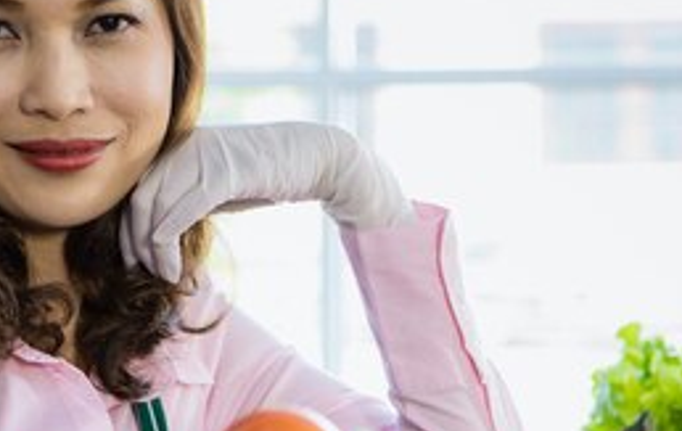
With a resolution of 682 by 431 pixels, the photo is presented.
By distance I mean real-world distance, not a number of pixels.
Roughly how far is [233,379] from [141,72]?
0.32 m

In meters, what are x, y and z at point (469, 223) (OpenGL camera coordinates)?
(0.34, -0.02, -6.19)

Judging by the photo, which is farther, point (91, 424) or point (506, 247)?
point (506, 247)

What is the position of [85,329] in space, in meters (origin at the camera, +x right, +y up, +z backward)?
(-0.20, -0.09, -1.87)

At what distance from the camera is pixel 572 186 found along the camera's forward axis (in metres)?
6.15

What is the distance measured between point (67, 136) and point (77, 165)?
0.03m

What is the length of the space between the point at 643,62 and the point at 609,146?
23cm

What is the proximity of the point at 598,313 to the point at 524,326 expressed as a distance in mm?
197

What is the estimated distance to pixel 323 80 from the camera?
20.1ft

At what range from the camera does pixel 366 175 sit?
197cm

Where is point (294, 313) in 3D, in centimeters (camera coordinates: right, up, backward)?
(-12, -26, -624)

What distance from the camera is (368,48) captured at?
6.22 meters

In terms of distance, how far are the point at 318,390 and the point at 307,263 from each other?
165 inches

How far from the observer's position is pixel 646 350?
9.48ft

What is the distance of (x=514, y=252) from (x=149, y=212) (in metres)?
4.36

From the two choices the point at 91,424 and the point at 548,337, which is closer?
the point at 91,424

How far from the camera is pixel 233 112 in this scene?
627 centimetres

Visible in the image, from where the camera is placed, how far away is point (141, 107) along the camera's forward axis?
1.80 metres

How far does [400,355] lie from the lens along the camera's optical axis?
203cm

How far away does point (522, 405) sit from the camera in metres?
6.17

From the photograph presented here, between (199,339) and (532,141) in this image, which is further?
(532,141)
